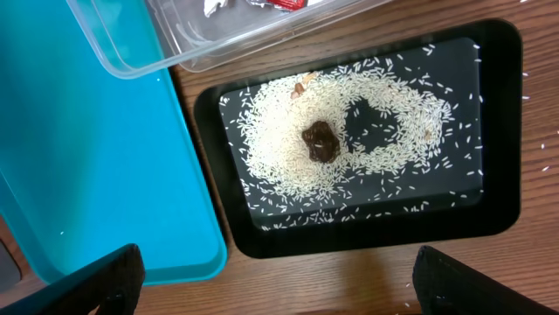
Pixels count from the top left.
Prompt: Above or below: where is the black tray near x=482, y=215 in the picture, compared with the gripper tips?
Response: above

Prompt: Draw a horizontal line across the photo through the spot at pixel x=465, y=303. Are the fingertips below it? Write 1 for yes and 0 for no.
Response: 0

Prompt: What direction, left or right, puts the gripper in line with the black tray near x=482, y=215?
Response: right

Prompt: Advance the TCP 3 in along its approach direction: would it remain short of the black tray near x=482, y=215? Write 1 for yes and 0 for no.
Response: 1

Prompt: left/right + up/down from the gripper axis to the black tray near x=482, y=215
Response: right 8.1 in, then down 4.0 in

